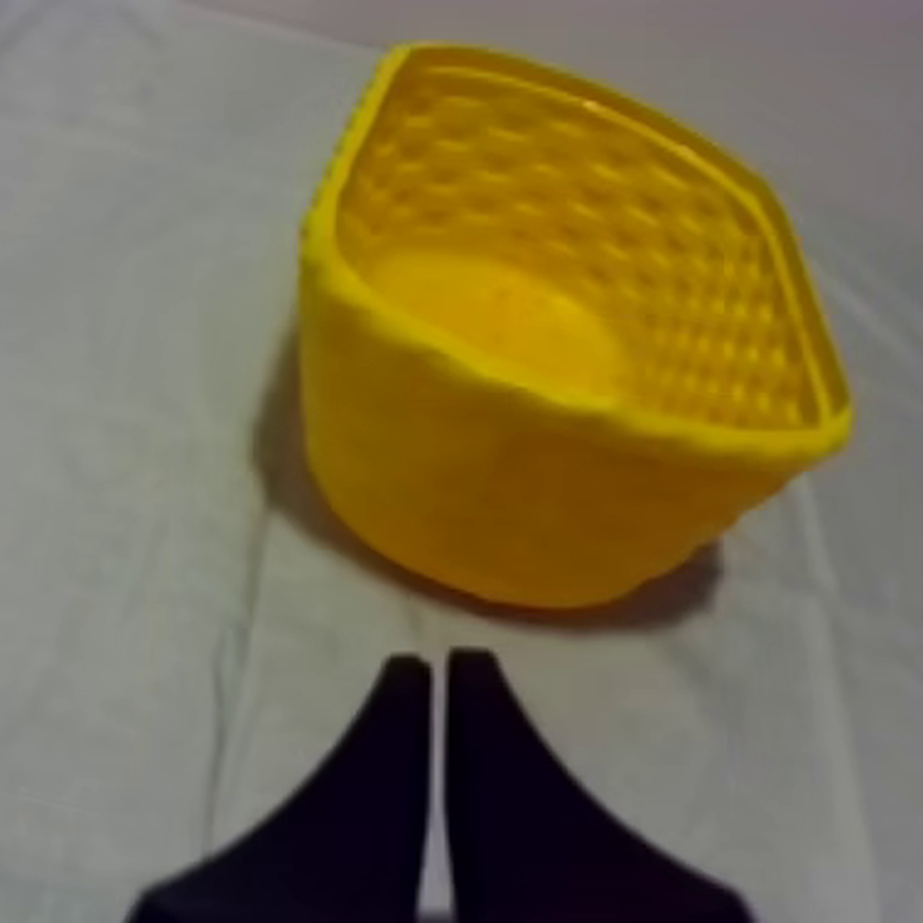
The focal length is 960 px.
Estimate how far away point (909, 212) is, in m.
0.677
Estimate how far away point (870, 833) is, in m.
0.309
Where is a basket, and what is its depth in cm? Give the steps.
Location: (479, 438)
Endpoints: (303, 238), (810, 463)
Apparent size = sqrt((810 - 303)^2 + (463 - 238)^2) = 555 px
Real size ≈ 15.8 cm
Depth = focal length * real size / apparent size = 960 * 15.8 / 555 = 27.3 cm
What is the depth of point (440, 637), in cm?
31.2
